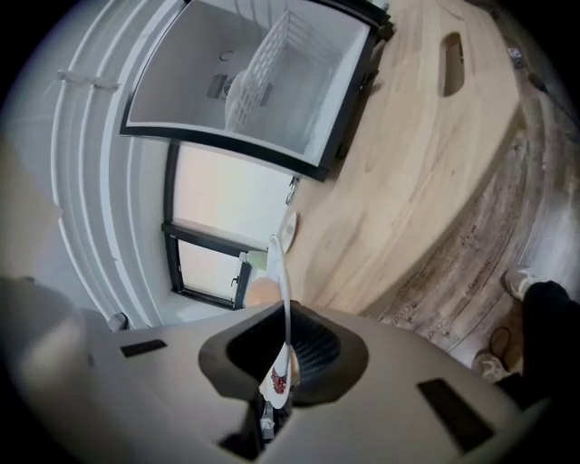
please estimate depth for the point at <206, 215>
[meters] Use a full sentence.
Looking through the camera, the point at <206, 215> is about 1.080 m away.

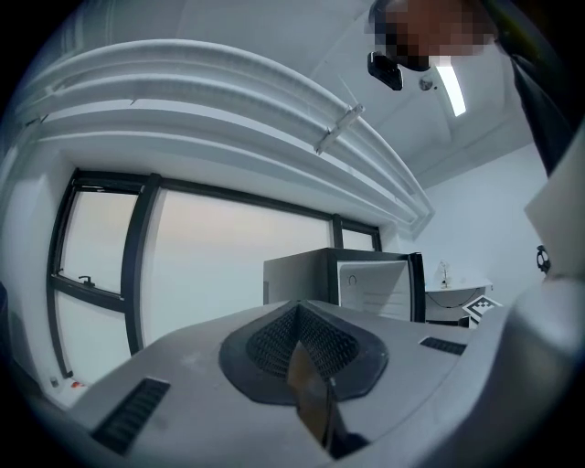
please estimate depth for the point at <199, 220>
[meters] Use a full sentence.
Looking through the camera, the point at <199, 220> is about 0.854 m away.

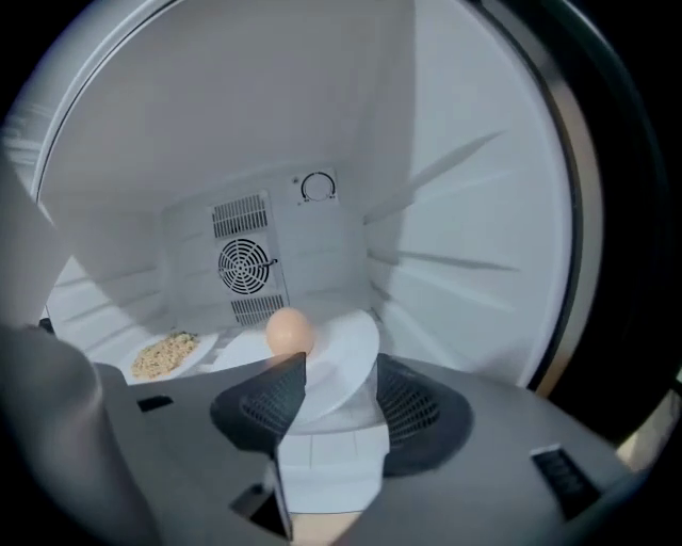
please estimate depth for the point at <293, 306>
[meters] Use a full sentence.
Looking through the camera, the point at <293, 306> is about 0.229 m away.

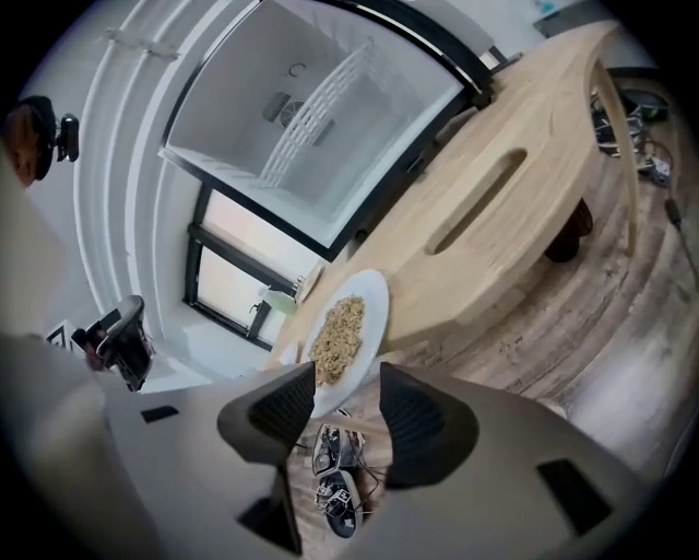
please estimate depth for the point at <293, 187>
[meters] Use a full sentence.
Looking through the camera, the point at <293, 187> is about 0.405 m away.

